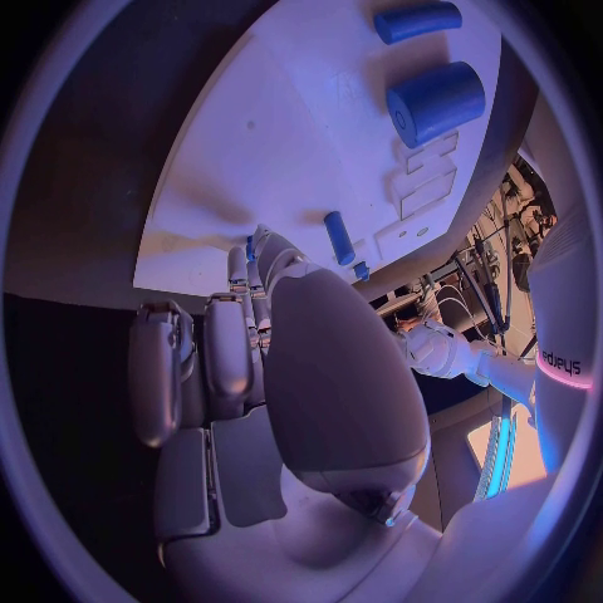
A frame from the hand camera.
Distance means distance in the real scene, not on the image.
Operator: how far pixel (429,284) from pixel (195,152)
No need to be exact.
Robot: 163 centimeters
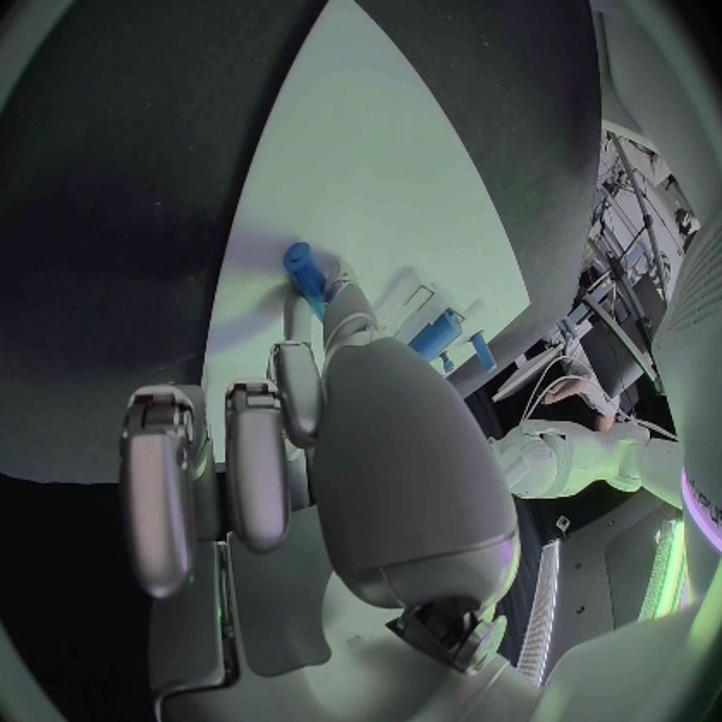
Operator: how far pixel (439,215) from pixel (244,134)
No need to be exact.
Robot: 11 centimeters
